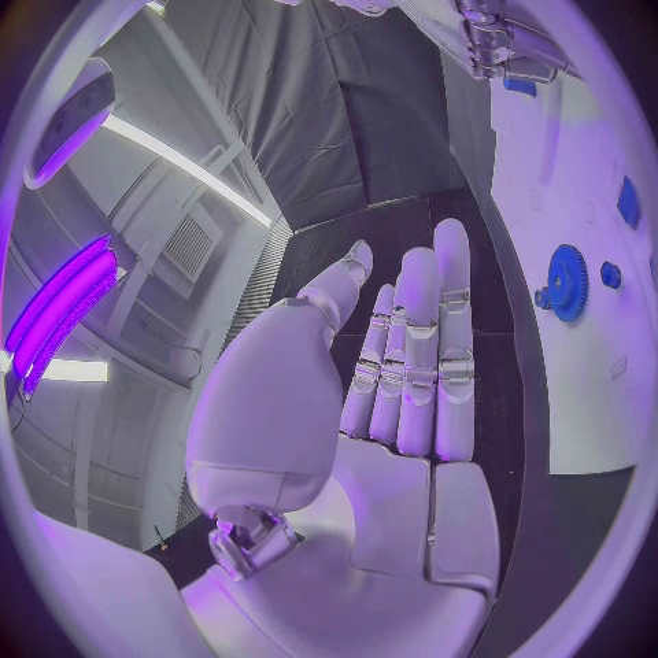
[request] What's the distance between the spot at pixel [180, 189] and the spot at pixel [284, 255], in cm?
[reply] Approximately 108 centimeters
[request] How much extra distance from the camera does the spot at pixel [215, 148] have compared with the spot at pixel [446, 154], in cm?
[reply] Approximately 67 centimeters
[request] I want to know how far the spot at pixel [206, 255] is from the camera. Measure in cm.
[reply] Approximately 146 centimeters
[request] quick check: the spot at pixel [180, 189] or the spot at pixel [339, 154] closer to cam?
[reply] The spot at pixel [339, 154]
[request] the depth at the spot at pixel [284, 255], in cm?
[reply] Approximately 132 centimeters
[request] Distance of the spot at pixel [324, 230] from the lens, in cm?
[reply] Approximately 122 centimeters
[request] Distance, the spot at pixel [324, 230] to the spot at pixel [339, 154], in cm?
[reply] Approximately 43 centimeters
